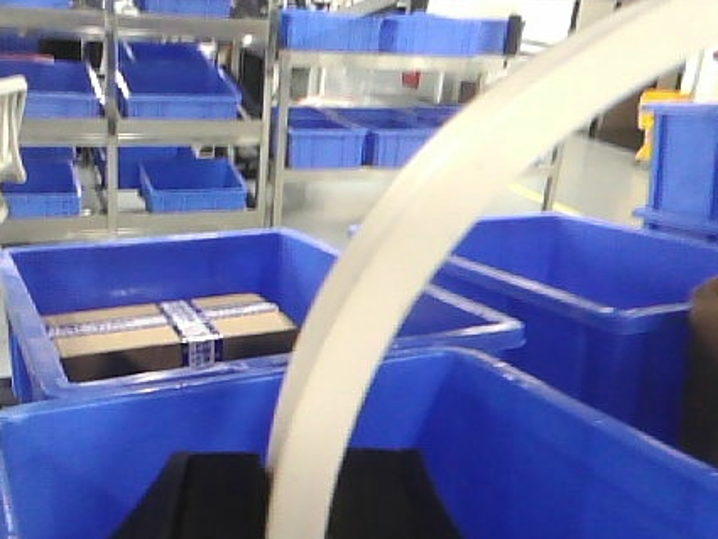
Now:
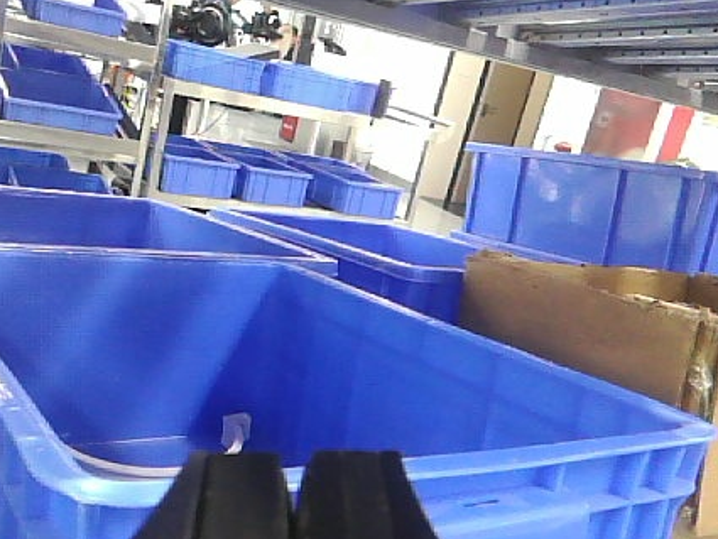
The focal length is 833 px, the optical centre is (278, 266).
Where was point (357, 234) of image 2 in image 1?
[520, 234]
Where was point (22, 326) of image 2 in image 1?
[142, 484]
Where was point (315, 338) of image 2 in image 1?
[513, 460]
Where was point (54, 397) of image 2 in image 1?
out of view
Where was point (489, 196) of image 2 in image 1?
[679, 166]
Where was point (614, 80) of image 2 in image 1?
out of view
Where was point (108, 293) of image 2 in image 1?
[242, 425]
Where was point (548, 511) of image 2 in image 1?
out of view
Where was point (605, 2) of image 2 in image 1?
out of view
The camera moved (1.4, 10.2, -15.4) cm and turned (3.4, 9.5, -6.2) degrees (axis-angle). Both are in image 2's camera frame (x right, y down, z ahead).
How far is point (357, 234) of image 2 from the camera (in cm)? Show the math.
Same point in image 1: (520, 234)
Lens distortion: small
Without the rotation = (520, 234) rotated by (-3.4, -9.5, 6.2) degrees = (375, 302)
Disparity in y = 302 - 234 = 68 px
Pixels from centre = 302 - 266 = 36 px
Depth = (focal length * move down - pixels from centre * move ahead) / disparity = (833 * 10.2 - 36 * (-15.4)) / 68 = (8496.6 - (-554.4)) / 68 = 9051 / 68 = 133.1 cm
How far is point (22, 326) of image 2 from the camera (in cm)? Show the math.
Same point in image 1: (142, 484)
Lens distortion: small
Without the rotation = (142, 484) rotated by (-3.4, -9.5, 6.2) degrees = (-36, 524)
Disparity in y = 524 - 326 = 198 px
Pixels from centre = 524 - 266 = 258 px
Depth = (focal length * move down - pixels from centre * move ahead) / disparity = (833 * 10.2 - 258 * (-15.4)) / 198 = (8496.6 - (-3973.2)) / 198 = 12469.8 / 198 = 63.0 cm
